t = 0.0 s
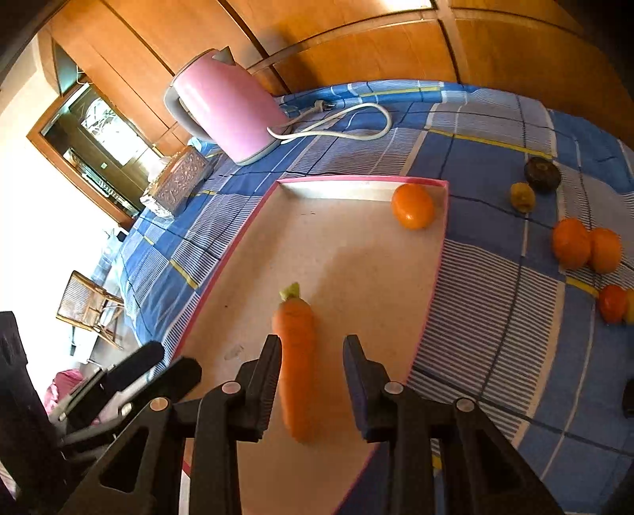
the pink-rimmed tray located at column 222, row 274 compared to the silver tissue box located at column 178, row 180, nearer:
pink-rimmed tray
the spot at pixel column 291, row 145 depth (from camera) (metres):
0.383
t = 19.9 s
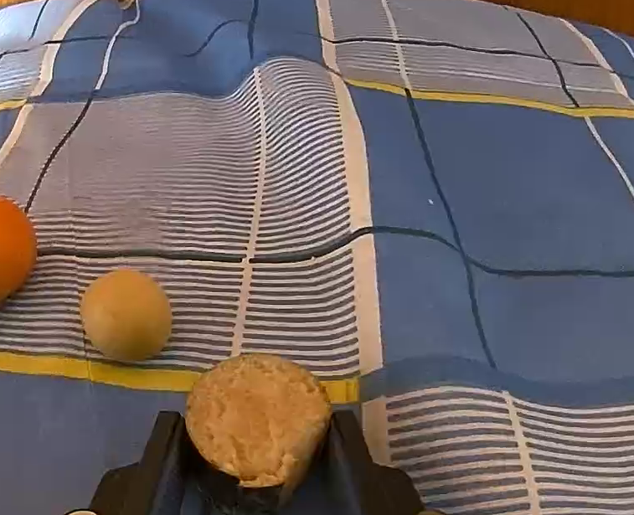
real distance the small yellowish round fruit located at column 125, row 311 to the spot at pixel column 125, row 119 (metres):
0.130
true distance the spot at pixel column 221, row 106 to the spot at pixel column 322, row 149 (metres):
0.071
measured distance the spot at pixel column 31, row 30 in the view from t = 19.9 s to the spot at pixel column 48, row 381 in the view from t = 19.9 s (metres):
0.277
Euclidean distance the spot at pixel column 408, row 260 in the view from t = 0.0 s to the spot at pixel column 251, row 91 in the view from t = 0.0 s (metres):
0.392
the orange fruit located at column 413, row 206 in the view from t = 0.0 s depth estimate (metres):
0.174
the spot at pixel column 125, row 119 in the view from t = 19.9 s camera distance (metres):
0.227
